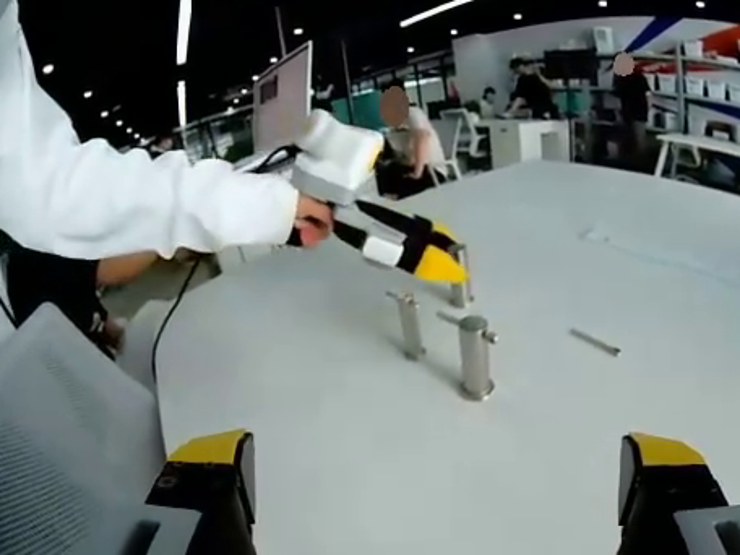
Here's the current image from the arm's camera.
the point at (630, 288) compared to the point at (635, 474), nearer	the point at (635, 474)
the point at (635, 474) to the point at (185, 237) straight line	33 centimetres
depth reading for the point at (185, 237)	27 centimetres
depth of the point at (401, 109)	178 centimetres
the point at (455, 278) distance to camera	31 centimetres
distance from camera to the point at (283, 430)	25 centimetres
